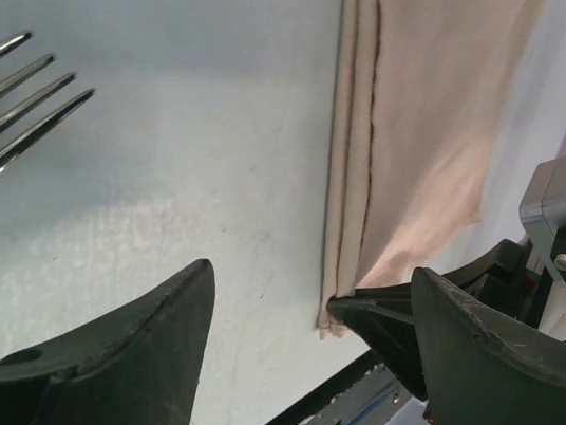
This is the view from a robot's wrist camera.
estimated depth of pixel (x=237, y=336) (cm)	24.1
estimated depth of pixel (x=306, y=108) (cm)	21.2
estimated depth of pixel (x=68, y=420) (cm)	6.3
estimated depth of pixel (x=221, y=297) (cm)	21.9
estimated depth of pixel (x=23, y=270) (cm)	14.5
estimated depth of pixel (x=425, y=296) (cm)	12.7
